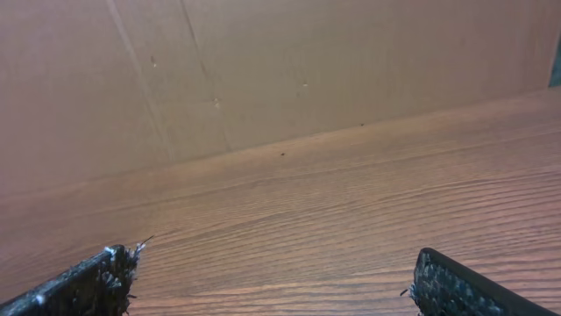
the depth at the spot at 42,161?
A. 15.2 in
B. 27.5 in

B

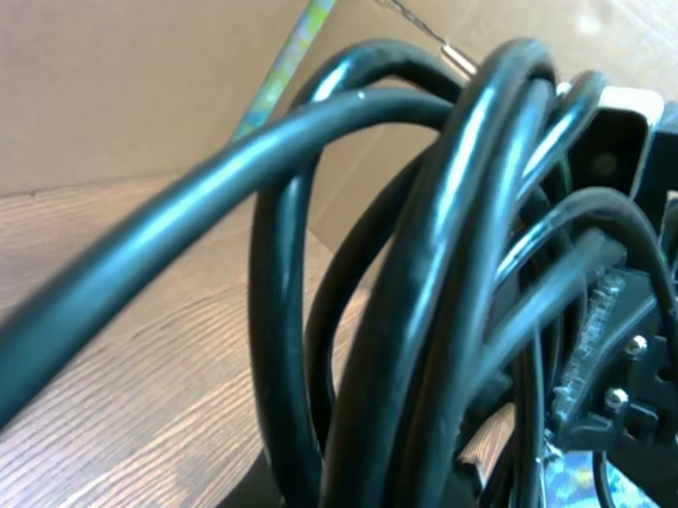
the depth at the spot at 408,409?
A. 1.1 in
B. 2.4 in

B

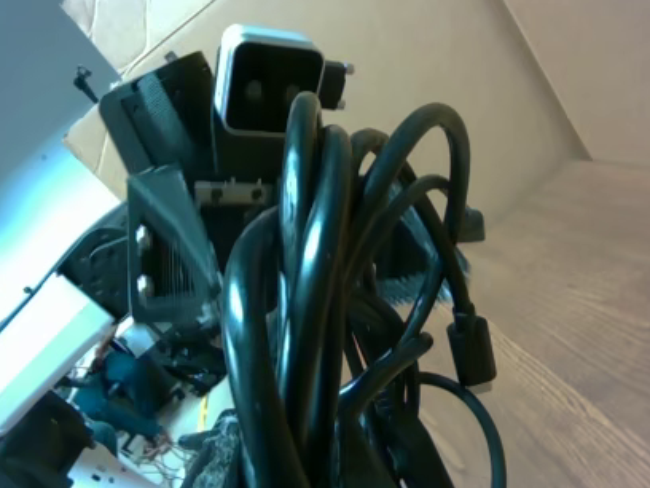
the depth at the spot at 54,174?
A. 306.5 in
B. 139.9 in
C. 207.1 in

B

